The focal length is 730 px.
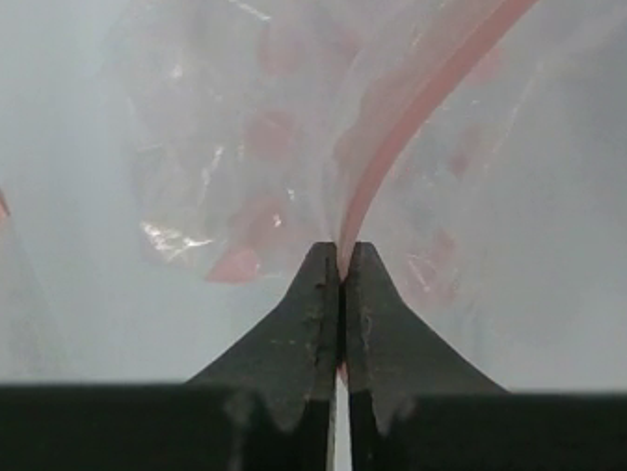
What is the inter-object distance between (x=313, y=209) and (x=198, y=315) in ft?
0.272

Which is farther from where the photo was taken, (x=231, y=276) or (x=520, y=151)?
(x=231, y=276)

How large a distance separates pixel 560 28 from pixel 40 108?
278 millimetres

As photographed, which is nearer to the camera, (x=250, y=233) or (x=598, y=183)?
(x=598, y=183)

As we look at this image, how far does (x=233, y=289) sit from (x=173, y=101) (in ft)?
0.323

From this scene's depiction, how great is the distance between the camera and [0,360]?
0.413 metres

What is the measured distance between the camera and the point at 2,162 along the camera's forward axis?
41.4 centimetres

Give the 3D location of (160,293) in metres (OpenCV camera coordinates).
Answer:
(-0.077, 0.028, 0.375)

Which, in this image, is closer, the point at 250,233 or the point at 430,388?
the point at 430,388

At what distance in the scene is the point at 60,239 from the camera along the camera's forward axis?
0.399 m

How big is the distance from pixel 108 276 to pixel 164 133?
8.2cm

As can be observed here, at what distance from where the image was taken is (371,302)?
0.110m

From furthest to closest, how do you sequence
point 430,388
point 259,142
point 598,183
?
point 259,142
point 598,183
point 430,388

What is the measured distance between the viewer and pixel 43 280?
0.404 metres

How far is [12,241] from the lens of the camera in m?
0.412

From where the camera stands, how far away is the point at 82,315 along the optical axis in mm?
395

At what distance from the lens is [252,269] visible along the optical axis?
35.0 cm

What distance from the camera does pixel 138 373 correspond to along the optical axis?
15.05 inches

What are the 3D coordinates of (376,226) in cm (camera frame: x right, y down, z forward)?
(2.8, -0.5, 32.5)

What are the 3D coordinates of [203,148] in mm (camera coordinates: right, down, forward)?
(-54, -44, 358)

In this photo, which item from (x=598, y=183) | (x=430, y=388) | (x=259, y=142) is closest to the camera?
(x=430, y=388)

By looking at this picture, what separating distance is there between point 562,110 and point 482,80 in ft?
0.118

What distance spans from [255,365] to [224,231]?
271 millimetres
